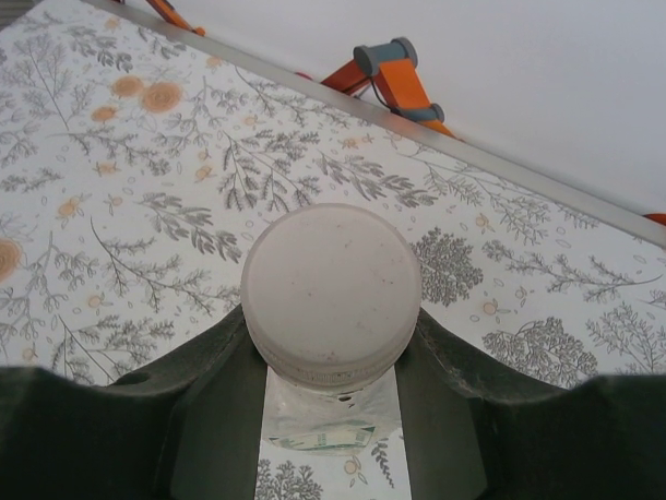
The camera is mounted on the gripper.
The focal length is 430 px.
Which is farther from the spot the photo was taken from, pixel (286, 93) or pixel (360, 338)? Reply in plain English.

Pixel (286, 93), it's more distant.

If I drew a straight line from pixel (360, 338) to pixel (475, 170), how long would it be? A rough figure will do. Reply in plain English.

About 31 centimeters, straight-line.

Pixel (514, 114) and pixel (336, 464): distance? A rough figure will do. Reply in plain English.

Looks like 30 centimeters.

